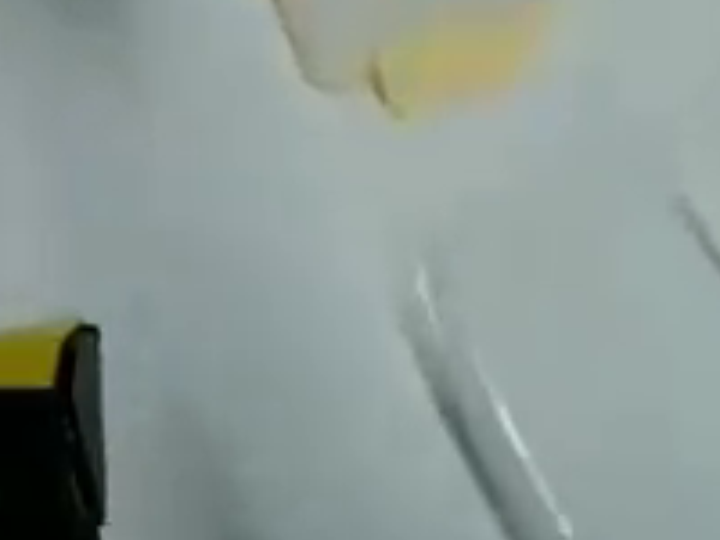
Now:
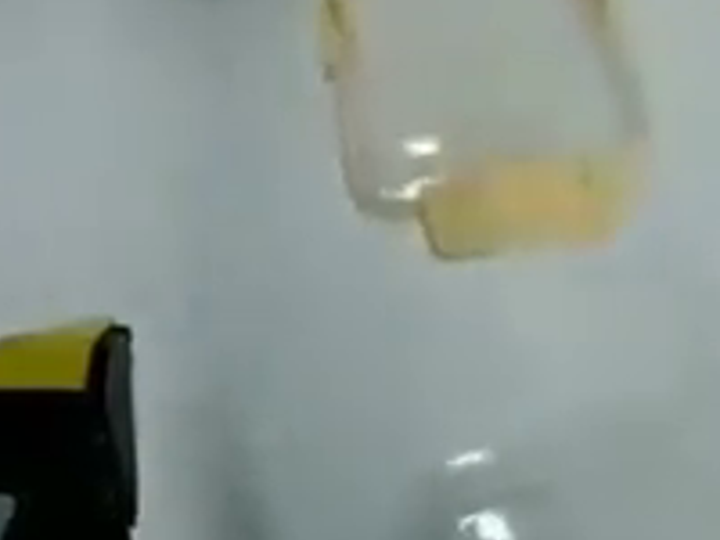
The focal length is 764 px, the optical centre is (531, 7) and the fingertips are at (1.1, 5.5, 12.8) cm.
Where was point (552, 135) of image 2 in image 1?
[462, 3]
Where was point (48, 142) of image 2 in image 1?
[30, 92]
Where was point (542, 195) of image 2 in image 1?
[462, 47]
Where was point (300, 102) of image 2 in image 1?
[244, 12]
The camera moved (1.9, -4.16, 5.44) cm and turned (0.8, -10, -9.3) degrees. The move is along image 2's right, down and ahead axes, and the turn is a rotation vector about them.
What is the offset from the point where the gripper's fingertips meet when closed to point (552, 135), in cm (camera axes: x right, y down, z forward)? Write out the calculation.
Match in image 1: (462, 3)
Lens distortion: small
Without the rotation = (462, 3) rotated by (-0.8, 10, 9.3) degrees = (596, 13)
Shift in y = 13 - 135 = -122 px
Pixels from centre = 13 - 7 = 6 px
Depth = (focal length · move down - pixels from centre · move ahead) / shift = (764 · (-4.16) - 6 · 5.44) / (-122) = (-3178.24 - 32.64) / (-122) = -3210.88 / (-122) = 26.3 cm
Right of the camera = (x - centre x) · depth / focal length = (552 - 531) · 26.3 / 764 = 0.7 cm
Down from the camera = (y - centre y) · depth / focal length = (135 - 7) · 26.3 / 764 = 4.4 cm
From the fingertips = (right, down, depth) - fingertips = (0.7, 4.4, 26.3) - (1.1, 5.5, 12.8) = (-0.4, -1.1, 13.5) cm
Would closing now pinch that exact spot? no
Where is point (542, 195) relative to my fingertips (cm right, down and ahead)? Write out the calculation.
Match in image 1: (462, 47)
Lens distortion: small
Without the rotation = (462, 47) rotated by (-0.8, 10, 9.3) degrees = (589, 57)
Shift in y = 57 - 195 = -138 px
Pixels from centre = 57 - 7 = 50 px
Depth = (focal length · move down - pixels from centre · move ahead) / shift = (764 · (-4.16) - 50 · 5.44) / (-138) = (-3178.24 - 272) / (-138) = -3450.24 / (-138) = 25.0 cm
Right of the camera ≈ 0.4 cm
Down from the camera ≈ 6.3 cm
From the fingertips = (right, down, depth) - fingertips = (0.4, 6.3, 25.0) - (1.1, 5.5, 12.8) = (-0.7, 0.8, 12.2) cm
Would closing now pinch that exact spot? no
